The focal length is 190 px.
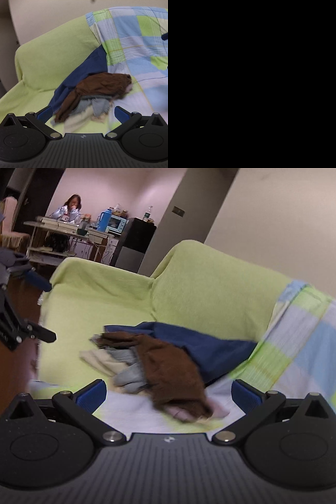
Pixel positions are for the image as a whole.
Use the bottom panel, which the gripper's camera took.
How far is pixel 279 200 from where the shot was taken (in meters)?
0.911

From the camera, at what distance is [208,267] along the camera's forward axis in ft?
2.985

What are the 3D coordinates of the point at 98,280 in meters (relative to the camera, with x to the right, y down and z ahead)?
(-0.443, -0.354, 1.144)

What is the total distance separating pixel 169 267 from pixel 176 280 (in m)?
0.187

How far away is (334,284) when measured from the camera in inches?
23.66

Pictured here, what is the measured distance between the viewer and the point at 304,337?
445 mm

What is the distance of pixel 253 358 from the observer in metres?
0.541

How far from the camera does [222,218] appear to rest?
4.460 feet

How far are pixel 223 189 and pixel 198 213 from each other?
66.4 cm

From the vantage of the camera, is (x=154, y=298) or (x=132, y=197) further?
(x=132, y=197)

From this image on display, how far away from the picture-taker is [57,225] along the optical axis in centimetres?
237.3

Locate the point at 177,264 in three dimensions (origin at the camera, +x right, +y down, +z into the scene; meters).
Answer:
(0.056, -0.441, 1.129)

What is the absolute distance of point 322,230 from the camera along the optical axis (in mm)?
663

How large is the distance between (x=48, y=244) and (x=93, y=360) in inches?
135.91

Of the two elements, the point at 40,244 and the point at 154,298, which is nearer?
the point at 154,298

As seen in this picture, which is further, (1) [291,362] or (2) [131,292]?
(2) [131,292]

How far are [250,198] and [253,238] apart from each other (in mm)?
451
